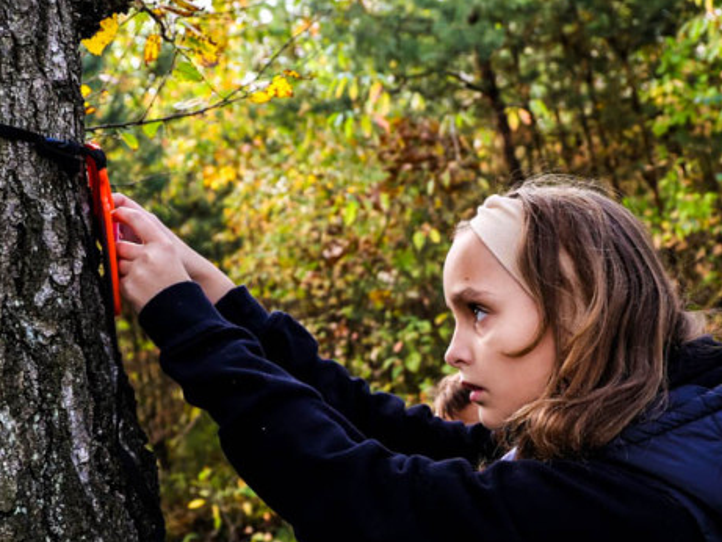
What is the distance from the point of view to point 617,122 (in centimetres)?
882

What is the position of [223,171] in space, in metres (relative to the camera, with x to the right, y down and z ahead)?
(-0.92, -0.67, 6.93)

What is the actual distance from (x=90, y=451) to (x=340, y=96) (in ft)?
18.1

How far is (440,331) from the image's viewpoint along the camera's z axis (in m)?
6.38

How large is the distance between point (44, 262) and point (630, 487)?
92cm

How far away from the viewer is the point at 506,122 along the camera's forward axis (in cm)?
802

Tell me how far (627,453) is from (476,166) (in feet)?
21.3

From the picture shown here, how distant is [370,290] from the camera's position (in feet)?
23.3

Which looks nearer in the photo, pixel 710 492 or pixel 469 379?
pixel 710 492

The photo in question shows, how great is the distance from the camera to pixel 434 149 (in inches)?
292

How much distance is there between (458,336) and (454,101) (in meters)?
6.58

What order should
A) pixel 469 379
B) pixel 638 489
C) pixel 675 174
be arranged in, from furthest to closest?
pixel 675 174, pixel 469 379, pixel 638 489

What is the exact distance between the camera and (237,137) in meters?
7.94

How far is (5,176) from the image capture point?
5.05 feet

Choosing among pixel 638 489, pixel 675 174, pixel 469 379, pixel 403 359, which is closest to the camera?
pixel 638 489

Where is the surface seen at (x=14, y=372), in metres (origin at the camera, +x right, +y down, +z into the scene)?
(-0.50, 0.15, 1.49)

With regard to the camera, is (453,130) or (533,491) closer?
(533,491)

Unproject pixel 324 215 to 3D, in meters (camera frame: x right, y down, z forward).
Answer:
(-0.26, -0.42, 7.67)

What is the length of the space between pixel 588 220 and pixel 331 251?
18.5 ft

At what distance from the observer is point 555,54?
8879 millimetres

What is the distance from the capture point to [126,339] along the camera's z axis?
8963 mm

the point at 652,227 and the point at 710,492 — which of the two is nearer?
the point at 710,492

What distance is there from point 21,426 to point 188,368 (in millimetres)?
266
